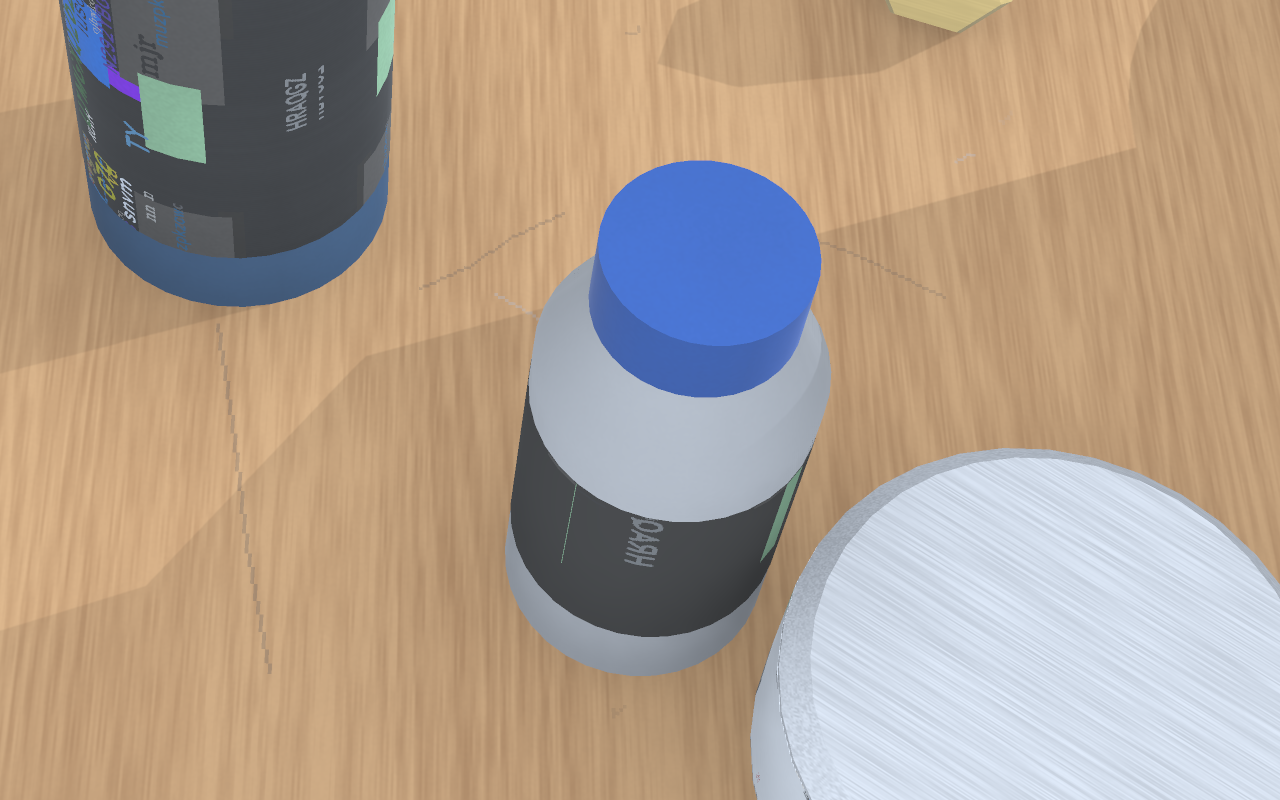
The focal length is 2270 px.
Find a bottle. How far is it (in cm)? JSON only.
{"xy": [668, 420], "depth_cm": 30.8}
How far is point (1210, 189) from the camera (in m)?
0.43
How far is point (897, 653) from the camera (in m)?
0.34
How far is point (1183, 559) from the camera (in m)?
0.35
